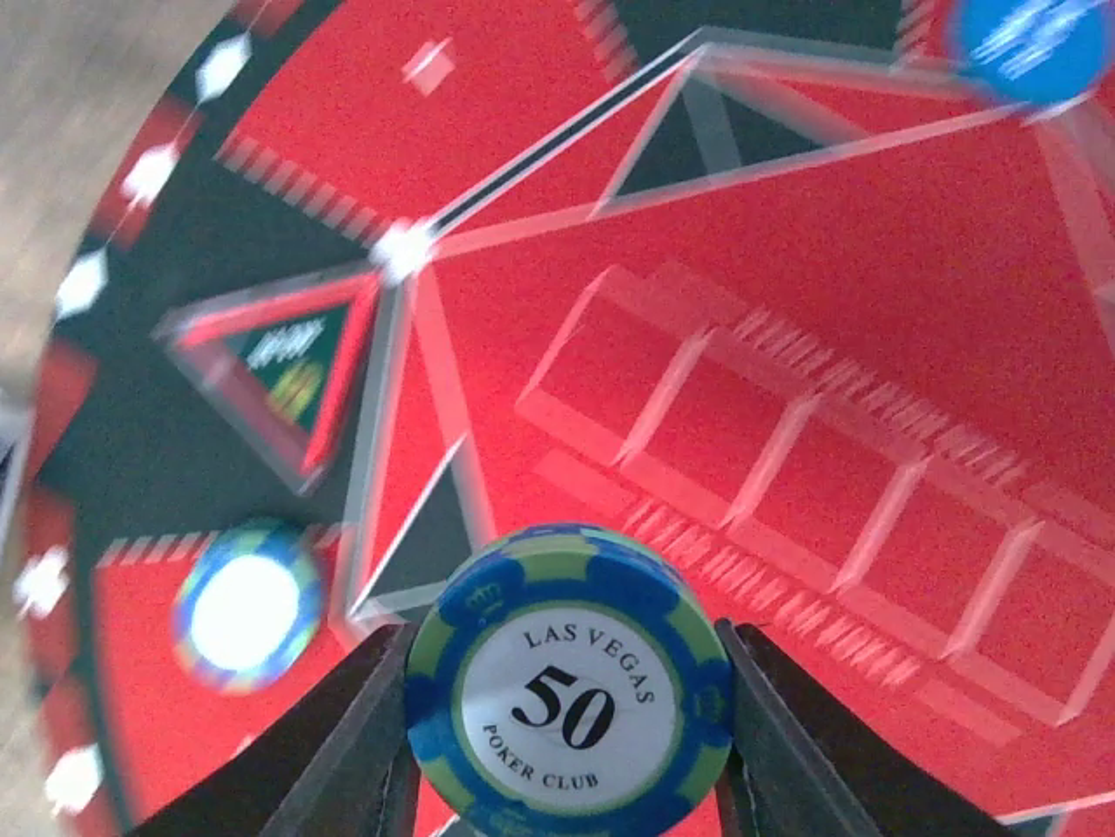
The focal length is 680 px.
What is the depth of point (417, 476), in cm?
20.8
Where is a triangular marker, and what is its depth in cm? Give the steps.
Pixel: (272, 356)
Opposite edges: (225, 416), (374, 273)
Size in pixels = sqrt((374 - 225)^2 + (416 - 273)^2) = 207 px
Actual size ≈ 6.4 cm
Depth = focal length * actual size / size in pixels = 680 * 6.4 / 207 = 21.0 cm
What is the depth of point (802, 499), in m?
0.203
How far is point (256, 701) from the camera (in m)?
0.203
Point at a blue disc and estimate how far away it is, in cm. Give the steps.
Pixel: (250, 605)
Opposite edges: (192, 568), (305, 644)
Size in pixels = sqrt((305 - 192)^2 + (644 - 568)^2) = 136 px
Actual size ≈ 4.0 cm
Depth = focal length * actual size / size in pixels = 680 * 4.0 / 136 = 20.0 cm
